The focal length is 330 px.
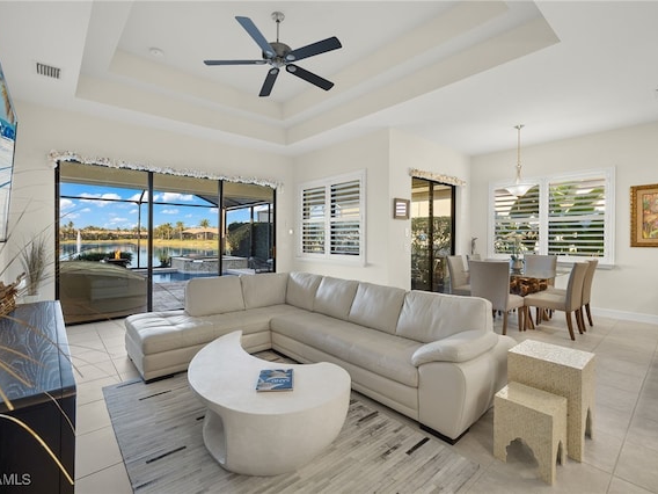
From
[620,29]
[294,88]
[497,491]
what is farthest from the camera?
[294,88]

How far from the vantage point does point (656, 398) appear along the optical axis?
8.88ft

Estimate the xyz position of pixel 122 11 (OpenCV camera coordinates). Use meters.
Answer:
(-1.79, -2.04, 2.84)

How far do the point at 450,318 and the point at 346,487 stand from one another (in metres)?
1.42

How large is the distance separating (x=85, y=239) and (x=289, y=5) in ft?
13.3

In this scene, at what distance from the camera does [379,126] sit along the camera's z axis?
4947 millimetres

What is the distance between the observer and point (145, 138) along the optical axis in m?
4.91

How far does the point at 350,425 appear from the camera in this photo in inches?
89.3

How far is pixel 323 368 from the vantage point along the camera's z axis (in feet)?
7.21

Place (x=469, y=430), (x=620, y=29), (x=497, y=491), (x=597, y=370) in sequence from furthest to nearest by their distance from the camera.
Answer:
(x=597, y=370)
(x=620, y=29)
(x=469, y=430)
(x=497, y=491)

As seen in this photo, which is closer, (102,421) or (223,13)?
(102,421)

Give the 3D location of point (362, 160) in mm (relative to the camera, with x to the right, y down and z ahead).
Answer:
(523, -1385, 5345)

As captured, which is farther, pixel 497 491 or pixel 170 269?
pixel 170 269

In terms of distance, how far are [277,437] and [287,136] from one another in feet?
16.7

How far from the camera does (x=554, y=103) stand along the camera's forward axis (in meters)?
4.18

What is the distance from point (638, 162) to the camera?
5.02 metres

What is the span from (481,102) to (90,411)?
4988mm

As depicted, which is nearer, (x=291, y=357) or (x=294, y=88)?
(x=291, y=357)

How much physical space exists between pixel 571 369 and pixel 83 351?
4446mm

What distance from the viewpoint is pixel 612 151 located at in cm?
525

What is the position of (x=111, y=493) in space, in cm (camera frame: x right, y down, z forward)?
(-111, 125, 167)

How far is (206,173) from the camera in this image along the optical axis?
547cm

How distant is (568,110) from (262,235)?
5.13 meters
